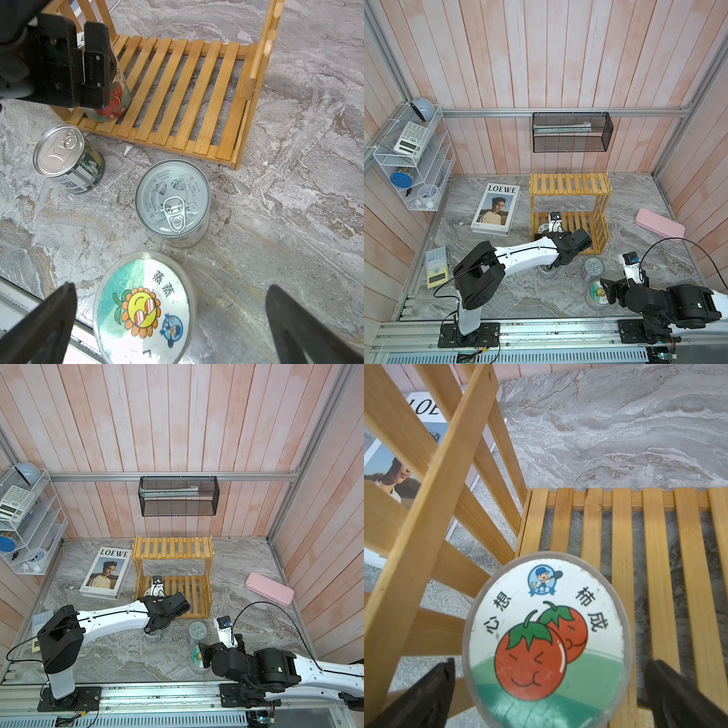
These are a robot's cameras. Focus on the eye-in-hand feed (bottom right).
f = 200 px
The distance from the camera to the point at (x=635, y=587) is 189 mm.
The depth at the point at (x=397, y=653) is 84 mm.
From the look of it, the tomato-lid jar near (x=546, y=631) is 93 mm from the camera.
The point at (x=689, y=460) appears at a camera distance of 234 mm.
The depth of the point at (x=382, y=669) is 78 mm.
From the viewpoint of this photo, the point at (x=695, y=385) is 276 mm away.
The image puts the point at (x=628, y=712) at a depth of 144 mm.
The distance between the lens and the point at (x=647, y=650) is 164 mm.
